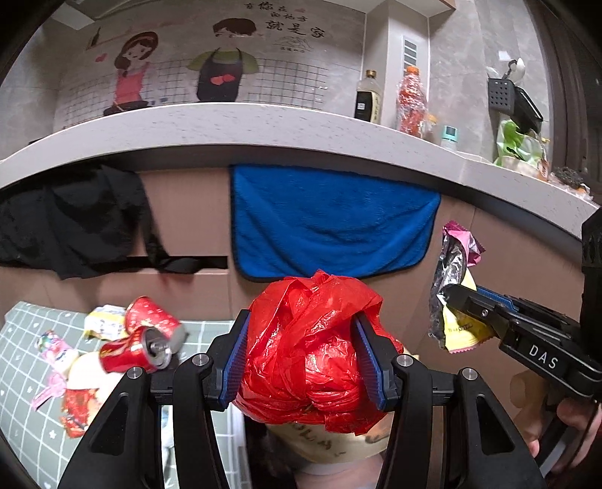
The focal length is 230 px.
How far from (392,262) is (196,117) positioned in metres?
0.382

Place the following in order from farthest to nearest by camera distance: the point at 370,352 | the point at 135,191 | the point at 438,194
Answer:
1. the point at 438,194
2. the point at 135,191
3. the point at 370,352

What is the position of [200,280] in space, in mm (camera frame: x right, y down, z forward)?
(-159, 41, 337)

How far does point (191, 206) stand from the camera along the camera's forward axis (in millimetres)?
286

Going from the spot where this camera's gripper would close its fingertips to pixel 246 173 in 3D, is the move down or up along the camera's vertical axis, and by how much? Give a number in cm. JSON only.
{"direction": "up", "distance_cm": 13.9}

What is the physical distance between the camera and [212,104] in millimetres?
215

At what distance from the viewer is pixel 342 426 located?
0.101 meters

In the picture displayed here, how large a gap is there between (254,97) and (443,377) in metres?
0.905

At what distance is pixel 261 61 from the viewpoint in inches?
24.54

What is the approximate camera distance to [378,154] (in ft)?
0.959

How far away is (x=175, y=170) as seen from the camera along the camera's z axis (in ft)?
0.849

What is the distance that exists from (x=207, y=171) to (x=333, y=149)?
167mm

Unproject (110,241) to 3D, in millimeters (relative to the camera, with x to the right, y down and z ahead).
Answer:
(-288, -19, 260)

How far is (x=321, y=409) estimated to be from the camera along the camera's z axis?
9.4 cm

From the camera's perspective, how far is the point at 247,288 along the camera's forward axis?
0.361 m

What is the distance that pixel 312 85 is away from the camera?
2.326 feet

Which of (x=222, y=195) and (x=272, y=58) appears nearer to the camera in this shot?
(x=222, y=195)

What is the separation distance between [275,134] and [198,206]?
0.140m

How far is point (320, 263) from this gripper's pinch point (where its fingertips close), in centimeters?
23.2

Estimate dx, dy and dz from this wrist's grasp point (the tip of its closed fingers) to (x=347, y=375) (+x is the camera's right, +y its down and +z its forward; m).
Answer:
(0.021, 0.021, -0.035)

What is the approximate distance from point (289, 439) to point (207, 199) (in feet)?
1.076

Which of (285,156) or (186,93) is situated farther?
(186,93)

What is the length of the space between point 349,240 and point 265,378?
11.37 inches

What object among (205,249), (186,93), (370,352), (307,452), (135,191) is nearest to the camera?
(370,352)

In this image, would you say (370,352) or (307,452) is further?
(307,452)

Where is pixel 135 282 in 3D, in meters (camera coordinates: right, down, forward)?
(-0.274, 0.046, 0.309)

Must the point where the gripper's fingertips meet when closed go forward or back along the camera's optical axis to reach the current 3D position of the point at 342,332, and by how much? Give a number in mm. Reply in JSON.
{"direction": "back", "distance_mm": 21}
